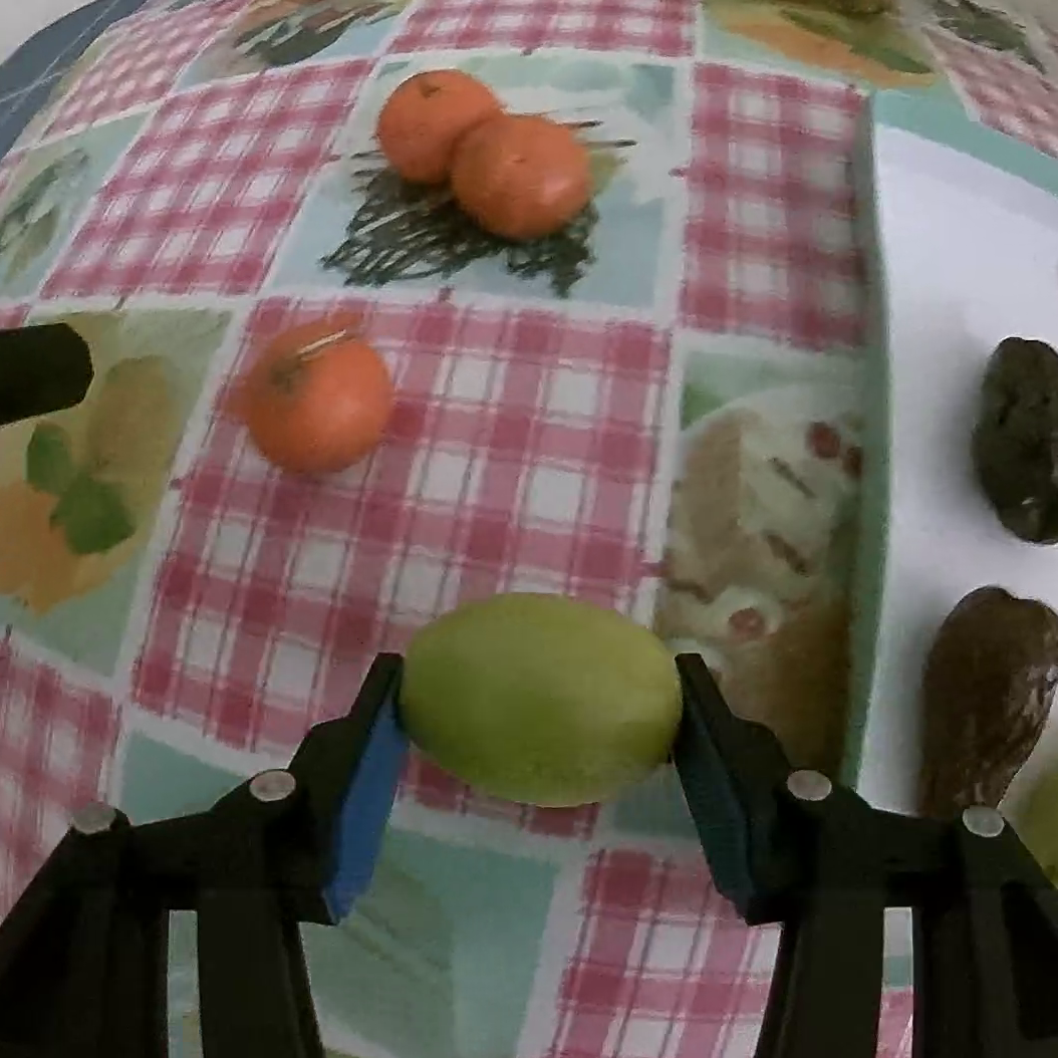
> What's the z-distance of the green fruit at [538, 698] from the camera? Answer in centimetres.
around 9.0 centimetres
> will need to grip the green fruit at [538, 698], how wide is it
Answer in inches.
around 1.8 inches
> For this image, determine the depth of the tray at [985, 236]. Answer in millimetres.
around 146 millimetres
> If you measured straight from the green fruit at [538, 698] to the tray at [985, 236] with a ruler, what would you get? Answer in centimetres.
around 19.6 centimetres
